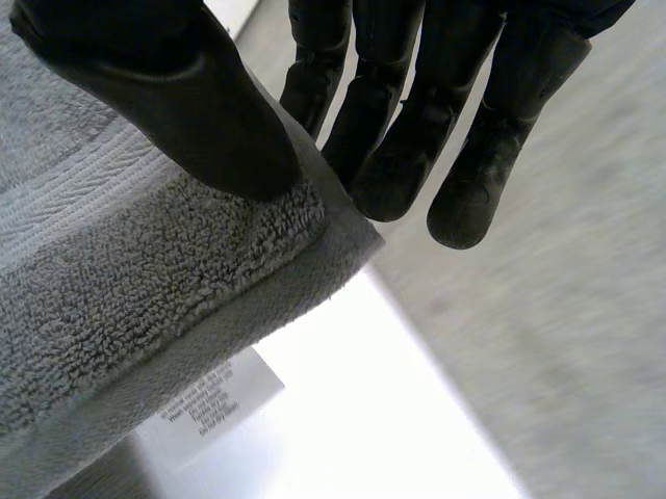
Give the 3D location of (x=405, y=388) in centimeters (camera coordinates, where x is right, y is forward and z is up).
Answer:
(11.8, 63.5, -22.1)

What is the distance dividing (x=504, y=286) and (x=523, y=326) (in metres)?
0.07

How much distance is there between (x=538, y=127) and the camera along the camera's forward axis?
2.045 ft

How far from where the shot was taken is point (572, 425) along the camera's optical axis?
604 millimetres

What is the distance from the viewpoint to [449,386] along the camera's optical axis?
0.71m

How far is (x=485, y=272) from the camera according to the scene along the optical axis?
67.2 centimetres

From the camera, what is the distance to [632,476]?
22.24 inches

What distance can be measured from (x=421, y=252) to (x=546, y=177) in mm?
231

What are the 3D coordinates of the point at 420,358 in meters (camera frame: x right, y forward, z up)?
(0.161, 0.722, -0.198)

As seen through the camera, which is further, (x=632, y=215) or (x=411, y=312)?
(x=411, y=312)

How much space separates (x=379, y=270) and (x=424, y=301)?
0.338 feet

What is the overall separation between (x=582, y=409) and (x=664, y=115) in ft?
1.39

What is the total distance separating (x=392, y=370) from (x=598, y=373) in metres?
0.29

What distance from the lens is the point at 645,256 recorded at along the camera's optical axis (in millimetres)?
551

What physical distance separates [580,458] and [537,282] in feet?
0.87

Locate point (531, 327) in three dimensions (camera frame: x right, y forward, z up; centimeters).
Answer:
(31.3, 63.3, -12.7)

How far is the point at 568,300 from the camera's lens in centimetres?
60.4

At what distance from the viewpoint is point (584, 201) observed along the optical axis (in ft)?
1.94

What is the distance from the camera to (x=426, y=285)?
28.74 inches

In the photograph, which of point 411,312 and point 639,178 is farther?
point 411,312
